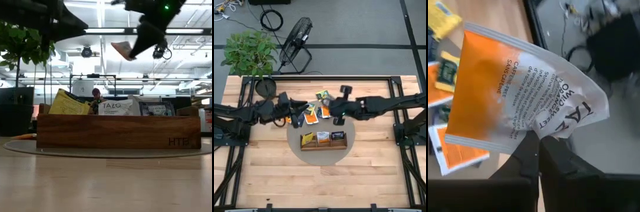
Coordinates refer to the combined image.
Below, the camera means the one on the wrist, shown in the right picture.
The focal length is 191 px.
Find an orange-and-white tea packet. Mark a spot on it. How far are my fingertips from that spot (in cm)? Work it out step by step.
Where the fingertips would meet: at (537, 139), depth ~ 10.9 cm
Orange-and-white tea packet: at (508, 88), depth ~ 9.7 cm
Forward = object depth - fingertip depth = 9.7 - 10.9 = -1.2 cm
Right of the fingertips ~ -1.6 cm
Down from the fingertips ~ -2.8 cm
Straight-line distance = sqrt(forward**2 + right**2 + down**2) = sqrt((-1.2)**2 + (-1.6)**2 + (-2.8)**2) = 3.4 cm
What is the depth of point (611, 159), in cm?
197.0
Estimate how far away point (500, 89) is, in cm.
9.7
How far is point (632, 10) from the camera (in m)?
1.92
